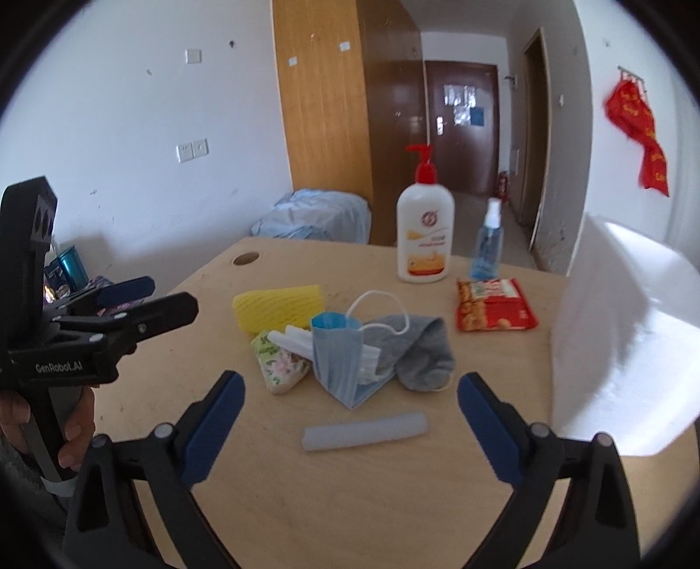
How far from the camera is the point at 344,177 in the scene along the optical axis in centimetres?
157.0

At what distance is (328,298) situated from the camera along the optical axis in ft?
1.26

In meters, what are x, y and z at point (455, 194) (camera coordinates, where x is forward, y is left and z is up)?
(3.435, -1.499, 1.487)

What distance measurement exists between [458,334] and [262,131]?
160.4 centimetres

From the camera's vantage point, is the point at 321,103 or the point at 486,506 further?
the point at 321,103

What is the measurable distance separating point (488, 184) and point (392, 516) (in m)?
4.10

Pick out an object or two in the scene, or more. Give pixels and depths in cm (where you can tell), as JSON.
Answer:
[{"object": "red snack packet", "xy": [493, 303], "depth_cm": 30.5}, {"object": "white foam box", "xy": [622, 342]}, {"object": "blue face mask", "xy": [342, 355], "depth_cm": 21.1}, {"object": "lotion pump bottle", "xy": [424, 232], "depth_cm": 34.3}, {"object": "small spray bottle", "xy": [488, 246], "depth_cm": 34.9}, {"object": "pale soft tube", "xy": [365, 431], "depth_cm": 20.7}]

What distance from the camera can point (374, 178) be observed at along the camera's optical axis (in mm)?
1542

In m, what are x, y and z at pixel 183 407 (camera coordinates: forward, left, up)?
(0.240, 0.189, -0.123)

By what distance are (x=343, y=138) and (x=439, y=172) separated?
2.60m

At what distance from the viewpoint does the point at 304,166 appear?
1620 mm

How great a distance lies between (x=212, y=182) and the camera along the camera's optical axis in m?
1.13

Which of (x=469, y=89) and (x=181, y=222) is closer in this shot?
(x=181, y=222)

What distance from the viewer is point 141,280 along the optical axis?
182 millimetres

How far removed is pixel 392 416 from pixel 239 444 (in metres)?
0.14

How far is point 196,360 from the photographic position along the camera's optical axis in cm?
30.0

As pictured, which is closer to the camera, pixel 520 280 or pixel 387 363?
pixel 387 363

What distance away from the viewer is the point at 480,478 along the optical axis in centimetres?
16.2
